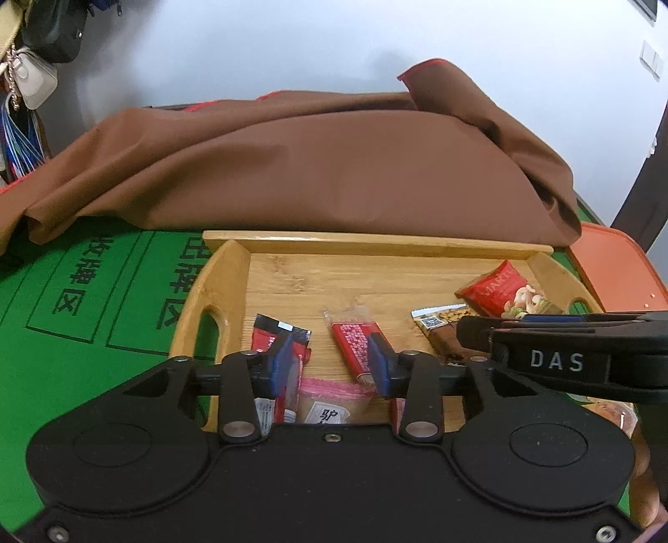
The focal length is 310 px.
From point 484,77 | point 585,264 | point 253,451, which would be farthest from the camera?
point 484,77

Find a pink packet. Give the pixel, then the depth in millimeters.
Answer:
(330, 401), 159 millimeters

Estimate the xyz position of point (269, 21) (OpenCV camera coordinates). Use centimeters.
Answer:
(-14.7, -56.1, 55.1)

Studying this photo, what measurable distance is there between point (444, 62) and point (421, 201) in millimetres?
332

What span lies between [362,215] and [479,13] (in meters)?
0.705

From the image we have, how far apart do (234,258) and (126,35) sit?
0.785 metres

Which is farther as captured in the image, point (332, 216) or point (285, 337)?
point (332, 216)

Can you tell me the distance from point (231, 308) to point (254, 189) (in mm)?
116

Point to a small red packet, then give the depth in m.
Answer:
[355,347], 0.193 m

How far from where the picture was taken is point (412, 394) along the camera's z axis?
0.248ft

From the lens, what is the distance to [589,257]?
345 millimetres

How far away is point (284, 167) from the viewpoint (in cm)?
27.7

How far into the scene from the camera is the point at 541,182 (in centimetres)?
38.7

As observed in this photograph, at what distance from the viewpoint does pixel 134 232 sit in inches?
11.18

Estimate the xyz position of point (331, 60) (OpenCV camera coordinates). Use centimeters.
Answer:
(-0.2, -48.5, 63.2)

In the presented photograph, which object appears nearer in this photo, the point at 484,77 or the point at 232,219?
the point at 232,219

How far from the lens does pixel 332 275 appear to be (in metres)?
0.259

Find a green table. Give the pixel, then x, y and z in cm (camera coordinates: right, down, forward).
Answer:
[84,293], at (-23.1, 2.8, 22.1)

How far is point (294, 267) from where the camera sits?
261 mm

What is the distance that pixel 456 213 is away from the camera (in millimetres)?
311
